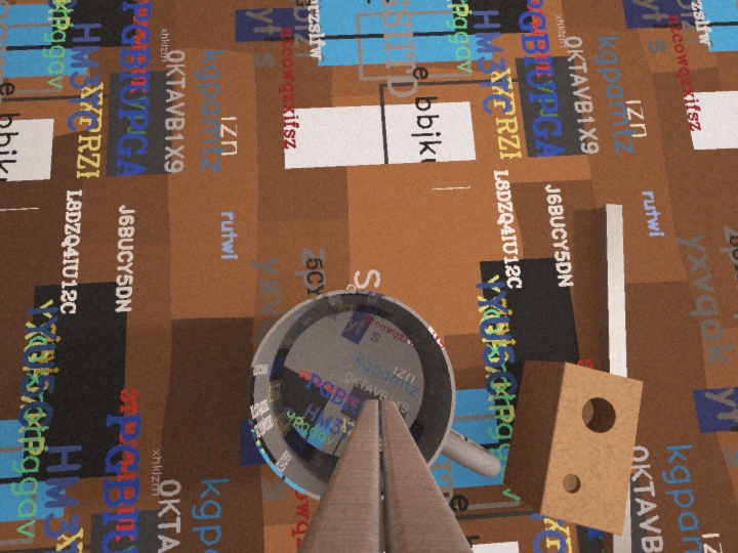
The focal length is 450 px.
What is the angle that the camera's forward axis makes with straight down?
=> 10 degrees
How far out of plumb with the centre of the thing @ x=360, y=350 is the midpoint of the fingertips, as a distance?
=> 0.008 metres
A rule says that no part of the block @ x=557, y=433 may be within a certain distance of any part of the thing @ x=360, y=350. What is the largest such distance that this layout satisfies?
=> 0.019 metres
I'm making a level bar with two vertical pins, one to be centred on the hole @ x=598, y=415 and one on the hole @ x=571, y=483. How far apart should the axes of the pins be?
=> 0.033 metres
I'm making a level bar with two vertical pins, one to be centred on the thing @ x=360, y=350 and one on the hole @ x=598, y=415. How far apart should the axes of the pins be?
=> 0.115 metres
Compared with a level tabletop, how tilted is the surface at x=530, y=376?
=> 90 degrees
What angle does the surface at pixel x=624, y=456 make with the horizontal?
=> 0 degrees
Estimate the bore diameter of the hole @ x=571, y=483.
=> 0.008 metres
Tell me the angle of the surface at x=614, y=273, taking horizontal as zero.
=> 0 degrees
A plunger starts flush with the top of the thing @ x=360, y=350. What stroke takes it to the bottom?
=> 0.071 metres
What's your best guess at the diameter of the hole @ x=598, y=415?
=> 0.016 metres
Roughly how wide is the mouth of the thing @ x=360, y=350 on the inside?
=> 0.083 metres
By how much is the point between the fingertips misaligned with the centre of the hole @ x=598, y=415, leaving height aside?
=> 0.108 metres
